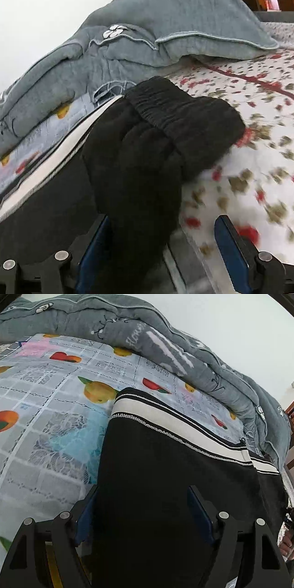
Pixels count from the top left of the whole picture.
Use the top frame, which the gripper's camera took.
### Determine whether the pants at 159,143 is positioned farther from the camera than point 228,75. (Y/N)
N

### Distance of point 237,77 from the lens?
Close to 25.0 cm.

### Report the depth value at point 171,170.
Somewhere near 10.2 cm.

